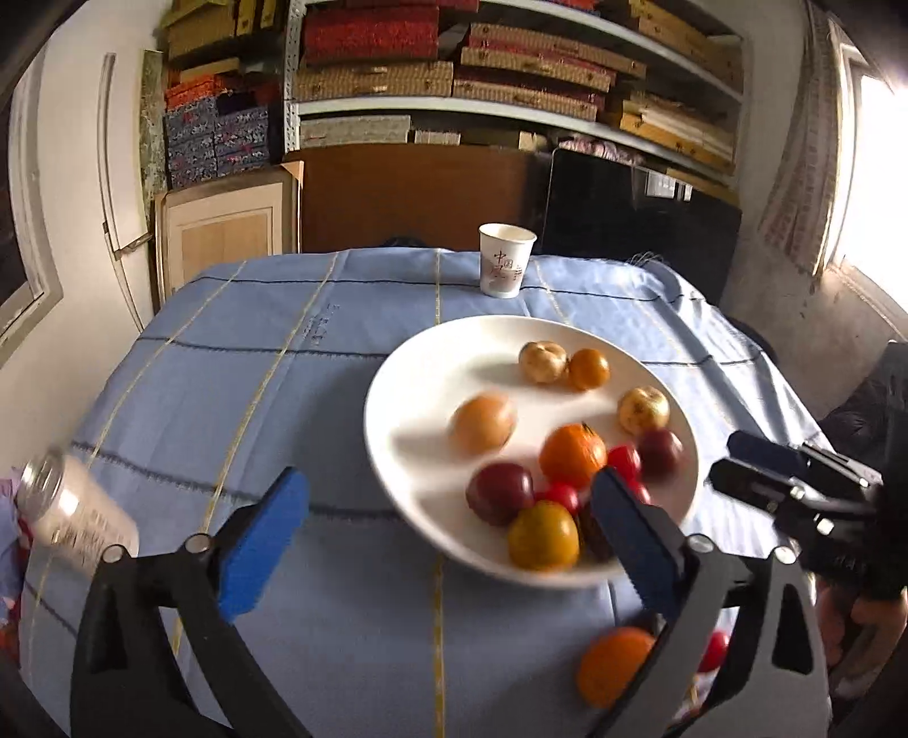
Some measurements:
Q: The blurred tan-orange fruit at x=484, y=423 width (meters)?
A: ~0.048 m
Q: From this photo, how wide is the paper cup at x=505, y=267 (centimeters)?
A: ~6.2 cm
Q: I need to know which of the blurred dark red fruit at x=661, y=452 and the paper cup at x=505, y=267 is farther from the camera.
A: the paper cup
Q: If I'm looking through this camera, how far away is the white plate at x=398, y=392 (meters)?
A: ~0.261 m
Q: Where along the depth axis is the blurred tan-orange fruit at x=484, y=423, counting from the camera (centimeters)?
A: ~22.3 cm
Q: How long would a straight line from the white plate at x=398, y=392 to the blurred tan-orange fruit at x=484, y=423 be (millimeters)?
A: ~74 mm
